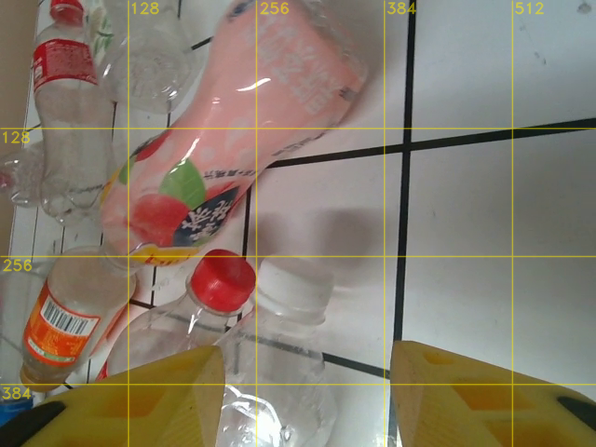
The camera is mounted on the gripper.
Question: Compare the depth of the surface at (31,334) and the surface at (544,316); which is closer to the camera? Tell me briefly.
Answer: It's the surface at (544,316).

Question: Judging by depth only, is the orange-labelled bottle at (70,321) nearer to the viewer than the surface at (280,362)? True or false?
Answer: false

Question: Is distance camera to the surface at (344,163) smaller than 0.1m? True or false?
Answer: false

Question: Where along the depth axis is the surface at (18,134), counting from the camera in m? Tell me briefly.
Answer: I'd say 0.564m.

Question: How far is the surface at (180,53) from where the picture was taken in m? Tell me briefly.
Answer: Maybe 0.255m.

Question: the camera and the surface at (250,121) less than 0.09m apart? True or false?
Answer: false

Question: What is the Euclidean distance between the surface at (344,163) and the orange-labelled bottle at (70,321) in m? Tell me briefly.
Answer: Roughly 0.220m.

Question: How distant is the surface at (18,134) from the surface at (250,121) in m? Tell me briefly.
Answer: It's about 0.593m.

